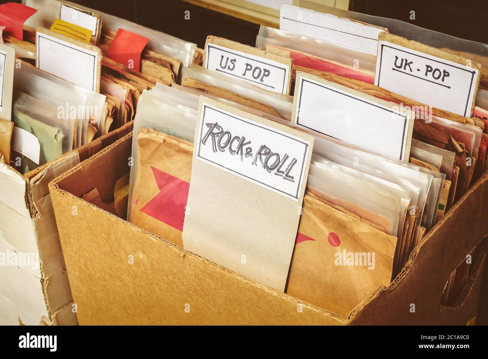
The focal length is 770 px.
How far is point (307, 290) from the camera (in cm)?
52.4
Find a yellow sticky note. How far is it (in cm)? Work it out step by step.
Position in the image: (71, 30)
Edge pixels: (52, 24), (91, 37)
Size in pixels = sqrt((91 - 52)^2 + (37 - 24)^2) = 41 px
Real size ≈ 3.5 cm
Depth = focal length * real size / size in pixels = 770 * 3.5 / 41 = 65.7 cm
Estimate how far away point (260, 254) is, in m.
0.524
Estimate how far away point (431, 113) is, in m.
0.533
